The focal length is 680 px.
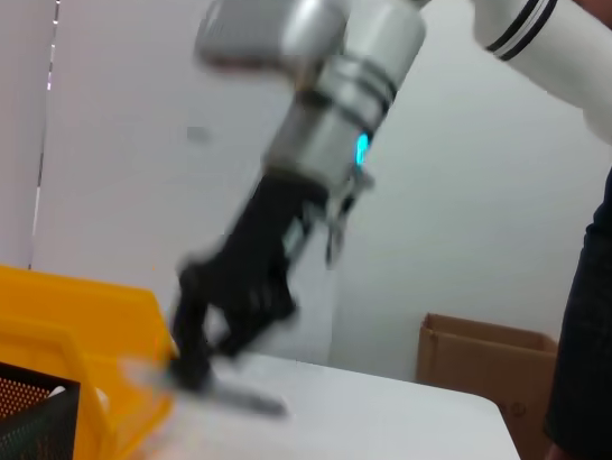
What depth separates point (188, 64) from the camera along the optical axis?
85.7 centimetres

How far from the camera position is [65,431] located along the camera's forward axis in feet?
1.19

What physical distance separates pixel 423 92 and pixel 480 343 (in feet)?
3.15

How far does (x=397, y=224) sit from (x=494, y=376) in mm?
656

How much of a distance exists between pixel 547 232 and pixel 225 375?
85.00 inches

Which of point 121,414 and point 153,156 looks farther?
point 153,156

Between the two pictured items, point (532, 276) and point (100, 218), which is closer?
point (100, 218)

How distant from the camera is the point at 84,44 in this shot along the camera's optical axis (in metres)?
0.86

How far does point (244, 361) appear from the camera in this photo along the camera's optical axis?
2.623ft

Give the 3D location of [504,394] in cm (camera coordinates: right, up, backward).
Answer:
(70.5, -58.4, -247.3)

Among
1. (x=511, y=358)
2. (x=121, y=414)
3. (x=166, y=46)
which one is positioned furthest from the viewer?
(x=511, y=358)

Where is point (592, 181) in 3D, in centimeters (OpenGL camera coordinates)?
(108.0, 18.5, -262.8)

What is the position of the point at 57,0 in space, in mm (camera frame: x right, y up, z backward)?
(-315, 292, -864)

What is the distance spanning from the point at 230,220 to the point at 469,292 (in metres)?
1.97

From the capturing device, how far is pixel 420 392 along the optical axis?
785 millimetres

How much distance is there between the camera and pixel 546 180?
8.645 feet

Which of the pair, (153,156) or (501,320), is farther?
(501,320)

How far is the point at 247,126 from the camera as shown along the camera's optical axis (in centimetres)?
85.8

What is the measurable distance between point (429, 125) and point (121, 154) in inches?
75.82

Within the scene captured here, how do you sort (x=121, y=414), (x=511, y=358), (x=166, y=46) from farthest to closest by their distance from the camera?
(x=511, y=358) > (x=166, y=46) > (x=121, y=414)

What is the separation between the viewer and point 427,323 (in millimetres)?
2639

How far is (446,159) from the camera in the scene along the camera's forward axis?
8.666 ft

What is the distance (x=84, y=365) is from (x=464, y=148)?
2362 mm
